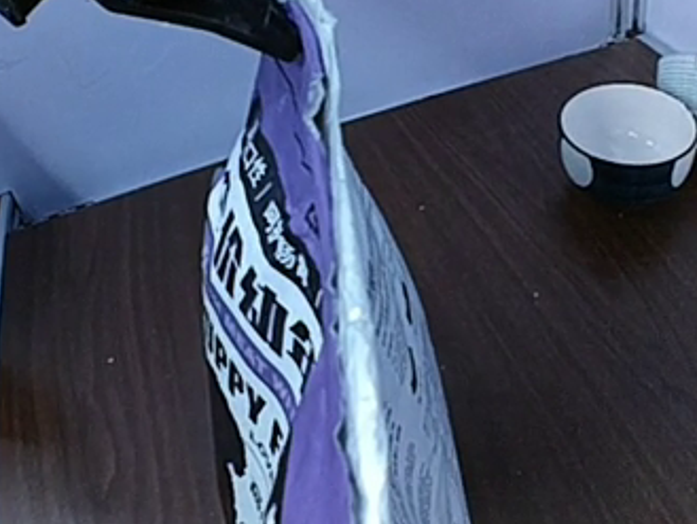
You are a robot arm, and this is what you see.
Prompt: How far does the camera sit from the spot at (234, 217)?
Response: Approximately 9.8 inches

Prompt: Can you tell me which is farther away, the spot at (602, 514) or the spot at (602, 111)?
Response: The spot at (602, 111)

Prompt: Compare the depth of the spot at (604, 208) and the spot at (524, 3); which is closer to the camera?
Response: The spot at (604, 208)

